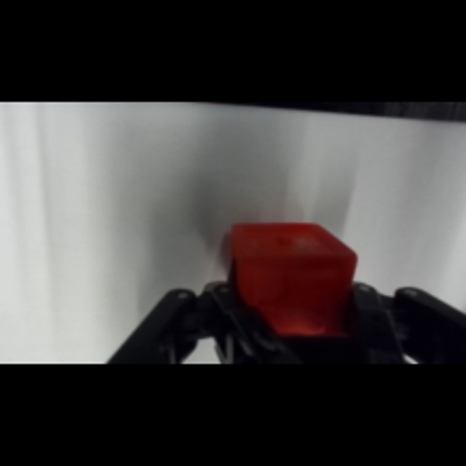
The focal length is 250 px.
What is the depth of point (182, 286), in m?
0.18
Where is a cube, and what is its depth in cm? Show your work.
Pixel: (292, 275)
Opposite edges: (236, 279), (352, 279)
Size in pixels = 352 - 236 = 116 px
Real size ≈ 5.3 cm
Depth = focal length · real size / size in pixels = 250 · 5.3 / 116 = 11.4 cm
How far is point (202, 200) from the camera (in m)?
0.17
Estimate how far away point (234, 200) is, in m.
0.17
